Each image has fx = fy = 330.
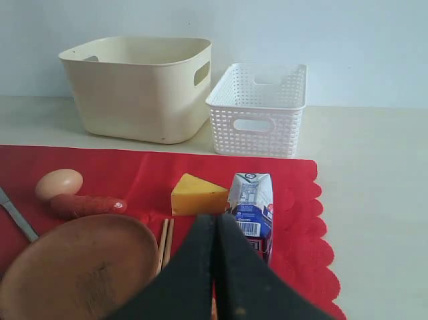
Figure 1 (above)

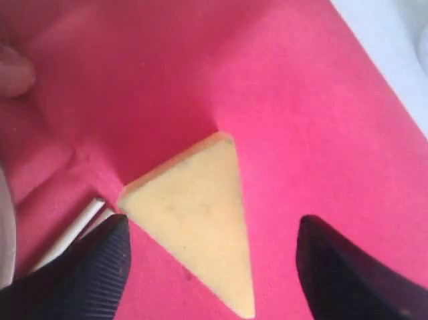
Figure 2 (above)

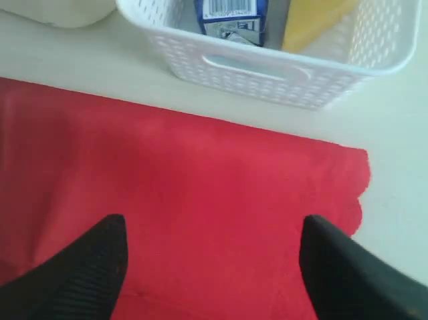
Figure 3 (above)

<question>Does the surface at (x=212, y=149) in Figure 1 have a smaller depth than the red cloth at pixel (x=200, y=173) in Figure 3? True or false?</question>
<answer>false</answer>
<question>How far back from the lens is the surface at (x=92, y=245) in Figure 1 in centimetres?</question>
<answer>36.1</answer>
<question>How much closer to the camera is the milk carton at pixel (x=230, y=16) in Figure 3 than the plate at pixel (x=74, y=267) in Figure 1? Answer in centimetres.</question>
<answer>13.2</answer>
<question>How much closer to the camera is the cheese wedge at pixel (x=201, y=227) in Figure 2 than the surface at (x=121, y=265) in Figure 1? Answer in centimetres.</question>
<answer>21.1</answer>
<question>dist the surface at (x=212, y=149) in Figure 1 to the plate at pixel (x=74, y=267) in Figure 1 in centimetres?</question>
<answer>27.3</answer>
